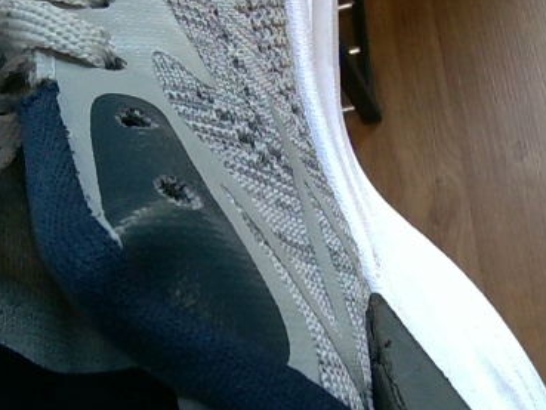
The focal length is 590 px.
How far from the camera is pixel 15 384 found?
98 millimetres

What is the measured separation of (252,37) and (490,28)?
1.882 feet

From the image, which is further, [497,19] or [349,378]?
[497,19]

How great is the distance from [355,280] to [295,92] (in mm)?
42

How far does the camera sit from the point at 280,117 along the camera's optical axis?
0.318ft

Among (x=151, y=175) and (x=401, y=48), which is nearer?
(x=151, y=175)

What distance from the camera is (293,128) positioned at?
10.0 cm

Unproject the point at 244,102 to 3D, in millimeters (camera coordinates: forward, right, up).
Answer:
(92, -4, 16)

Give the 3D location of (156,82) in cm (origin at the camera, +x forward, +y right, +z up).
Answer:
(8.2, -1.6, 1.7)

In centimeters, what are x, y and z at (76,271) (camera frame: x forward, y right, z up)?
(6.2, -2.0, -0.7)

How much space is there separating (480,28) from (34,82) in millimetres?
615

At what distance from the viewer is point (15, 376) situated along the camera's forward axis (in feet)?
0.323

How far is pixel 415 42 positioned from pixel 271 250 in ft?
1.988

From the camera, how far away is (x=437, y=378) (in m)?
0.076

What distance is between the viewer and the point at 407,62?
630mm

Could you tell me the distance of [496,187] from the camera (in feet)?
1.827

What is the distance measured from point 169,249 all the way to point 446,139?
562 millimetres

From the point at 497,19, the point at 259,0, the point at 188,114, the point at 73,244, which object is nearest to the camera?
the point at 73,244

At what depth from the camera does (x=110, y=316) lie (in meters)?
0.062

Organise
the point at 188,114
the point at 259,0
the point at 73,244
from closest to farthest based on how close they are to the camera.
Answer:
the point at 73,244
the point at 188,114
the point at 259,0

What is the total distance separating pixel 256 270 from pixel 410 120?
1.853ft

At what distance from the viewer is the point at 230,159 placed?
3.27 inches
